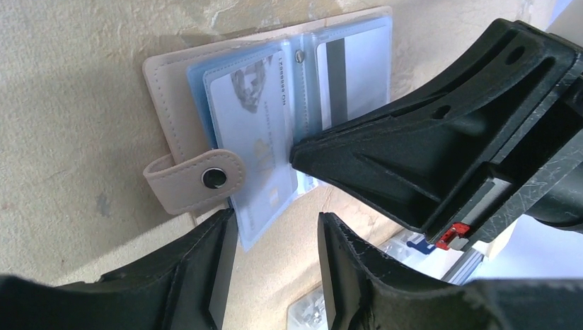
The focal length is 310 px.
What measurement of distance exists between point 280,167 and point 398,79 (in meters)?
0.132

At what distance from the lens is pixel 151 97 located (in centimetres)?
12.3

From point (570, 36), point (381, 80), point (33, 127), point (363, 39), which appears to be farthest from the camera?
point (381, 80)

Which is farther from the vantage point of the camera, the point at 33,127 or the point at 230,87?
the point at 230,87

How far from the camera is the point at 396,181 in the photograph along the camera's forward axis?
162 millimetres

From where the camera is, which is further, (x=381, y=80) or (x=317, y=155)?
(x=381, y=80)

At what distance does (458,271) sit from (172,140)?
66.0 centimetres

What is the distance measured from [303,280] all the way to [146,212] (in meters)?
0.148

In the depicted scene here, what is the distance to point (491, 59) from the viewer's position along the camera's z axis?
136mm

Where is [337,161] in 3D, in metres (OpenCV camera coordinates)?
(0.025, -0.002, 0.165)

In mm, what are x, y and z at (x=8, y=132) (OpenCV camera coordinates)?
(-92, -11, 99)

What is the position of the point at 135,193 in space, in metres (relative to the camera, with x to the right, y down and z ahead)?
(-0.068, 0.012, 0.133)

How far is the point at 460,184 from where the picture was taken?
141mm

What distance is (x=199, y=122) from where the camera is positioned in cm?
13.9

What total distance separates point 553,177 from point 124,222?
179 millimetres

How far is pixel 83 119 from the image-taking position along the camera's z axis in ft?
0.365

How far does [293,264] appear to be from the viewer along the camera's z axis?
0.752 ft

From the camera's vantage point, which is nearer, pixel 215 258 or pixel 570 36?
pixel 215 258

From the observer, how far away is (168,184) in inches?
4.70

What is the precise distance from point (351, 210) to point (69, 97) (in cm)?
20.9

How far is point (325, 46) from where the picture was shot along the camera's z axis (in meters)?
0.157

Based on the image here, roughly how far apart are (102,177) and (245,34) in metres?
0.087

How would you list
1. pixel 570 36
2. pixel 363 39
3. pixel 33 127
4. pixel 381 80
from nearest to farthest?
1. pixel 33 127
2. pixel 570 36
3. pixel 363 39
4. pixel 381 80
